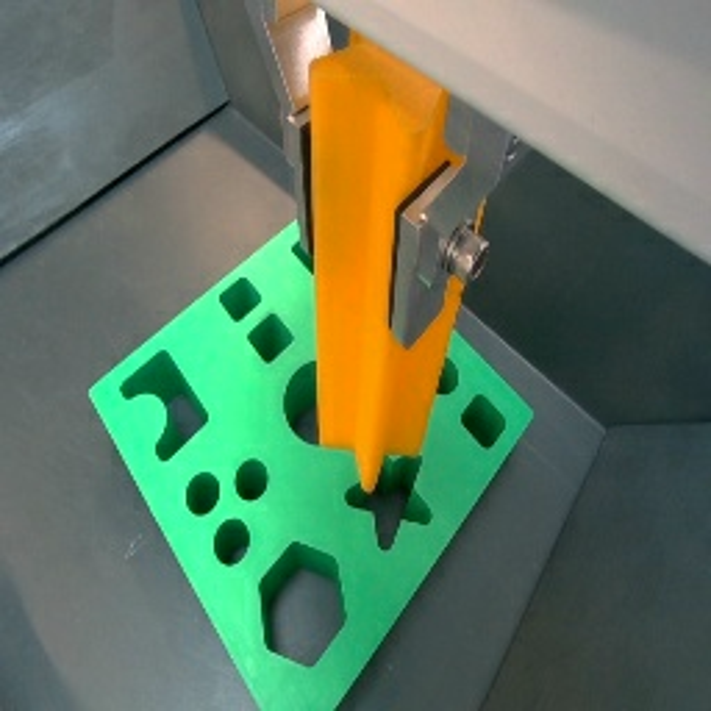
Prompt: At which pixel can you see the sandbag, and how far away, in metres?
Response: I can't tell, because I don't see any sandbag.

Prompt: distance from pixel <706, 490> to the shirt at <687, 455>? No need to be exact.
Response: I can't find the shirt in this picture.

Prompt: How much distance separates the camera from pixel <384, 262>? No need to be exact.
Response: Looks like 0.14m.

